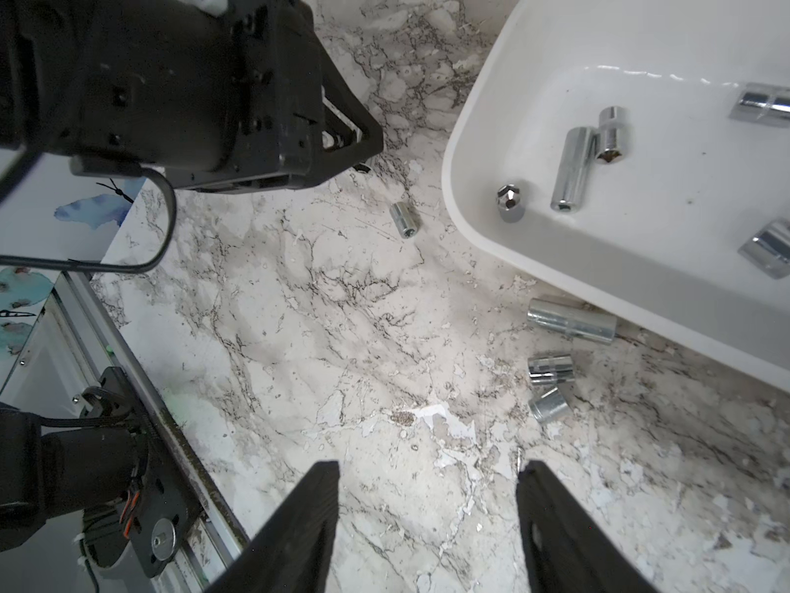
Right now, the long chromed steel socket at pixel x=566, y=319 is 13 centimetres from the gripper tips.
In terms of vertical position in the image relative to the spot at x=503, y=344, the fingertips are further down.
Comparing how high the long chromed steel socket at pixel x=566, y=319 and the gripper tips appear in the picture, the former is higher.
